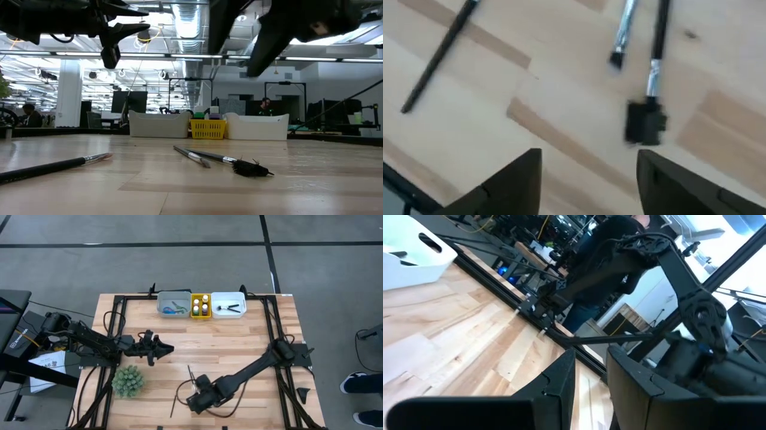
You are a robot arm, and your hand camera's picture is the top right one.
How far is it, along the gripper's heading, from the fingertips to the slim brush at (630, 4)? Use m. around 0.082m
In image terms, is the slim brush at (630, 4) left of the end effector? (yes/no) no
